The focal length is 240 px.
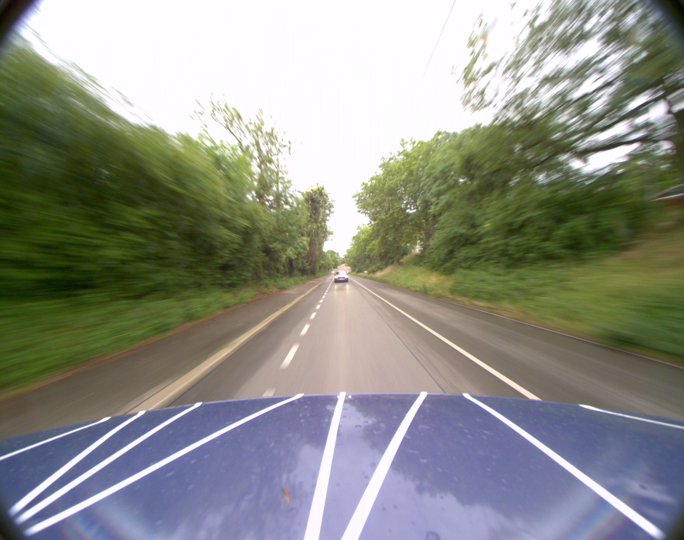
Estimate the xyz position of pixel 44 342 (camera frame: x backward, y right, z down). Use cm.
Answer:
(-373, -463, 108)

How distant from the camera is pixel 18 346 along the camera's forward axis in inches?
131

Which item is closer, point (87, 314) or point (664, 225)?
point (87, 314)

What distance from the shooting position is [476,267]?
13.3 metres

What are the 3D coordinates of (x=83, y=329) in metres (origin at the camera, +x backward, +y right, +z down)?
(-4.21, -4.55, 0.99)

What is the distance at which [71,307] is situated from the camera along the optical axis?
14.6 ft

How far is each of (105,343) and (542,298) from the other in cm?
1131

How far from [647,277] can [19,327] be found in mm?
13043

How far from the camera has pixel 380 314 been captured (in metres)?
8.83

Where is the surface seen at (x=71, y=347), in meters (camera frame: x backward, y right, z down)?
(-3.67, -4.15, 1.15)

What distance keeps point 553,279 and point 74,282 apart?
42.9ft

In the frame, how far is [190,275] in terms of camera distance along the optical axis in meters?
8.06

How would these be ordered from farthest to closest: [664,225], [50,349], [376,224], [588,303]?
[376,224] > [664,225] > [588,303] > [50,349]

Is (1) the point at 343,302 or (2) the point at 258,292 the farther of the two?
(2) the point at 258,292

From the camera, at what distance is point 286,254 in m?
21.0

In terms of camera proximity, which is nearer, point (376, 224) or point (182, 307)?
point (182, 307)

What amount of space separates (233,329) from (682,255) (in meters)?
12.1

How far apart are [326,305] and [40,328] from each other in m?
8.54

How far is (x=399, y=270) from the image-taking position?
33.0 metres

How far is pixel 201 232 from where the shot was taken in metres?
8.21

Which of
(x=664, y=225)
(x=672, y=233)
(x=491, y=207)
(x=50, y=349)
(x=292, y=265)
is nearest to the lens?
(x=50, y=349)

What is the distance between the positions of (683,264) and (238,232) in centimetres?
1273

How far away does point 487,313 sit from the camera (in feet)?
30.1
